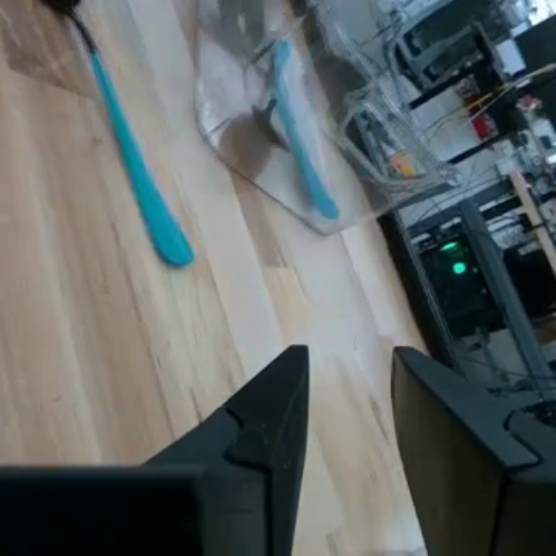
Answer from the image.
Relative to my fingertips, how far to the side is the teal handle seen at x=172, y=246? Left: 7.5 cm
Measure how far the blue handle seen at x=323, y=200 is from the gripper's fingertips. 26.2 cm
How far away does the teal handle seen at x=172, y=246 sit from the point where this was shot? 24.3 cm
